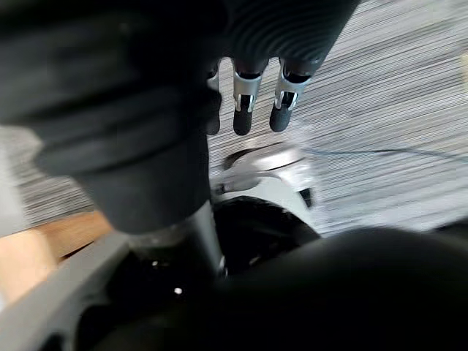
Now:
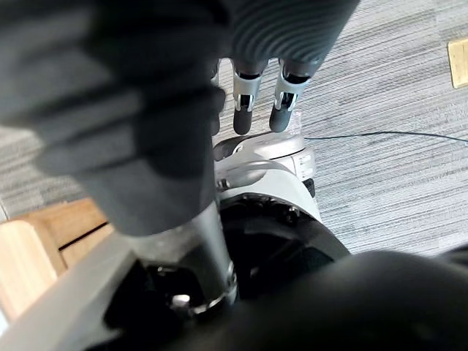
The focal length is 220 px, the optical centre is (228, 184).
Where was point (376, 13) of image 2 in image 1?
[392, 23]
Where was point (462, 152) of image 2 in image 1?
out of view
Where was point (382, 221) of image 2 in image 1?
hidden
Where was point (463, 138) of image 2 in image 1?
out of view
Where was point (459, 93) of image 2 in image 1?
out of view
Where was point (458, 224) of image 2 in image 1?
out of view
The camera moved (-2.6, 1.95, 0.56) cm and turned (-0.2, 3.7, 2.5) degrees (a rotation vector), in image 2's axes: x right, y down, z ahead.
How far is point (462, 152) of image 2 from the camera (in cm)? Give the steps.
In image 1: out of view, so can't triangulate
Depth ≈ 61.9 cm
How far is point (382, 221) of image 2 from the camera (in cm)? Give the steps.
In image 1: hidden, so can't triangulate
Depth ≈ 67.9 cm
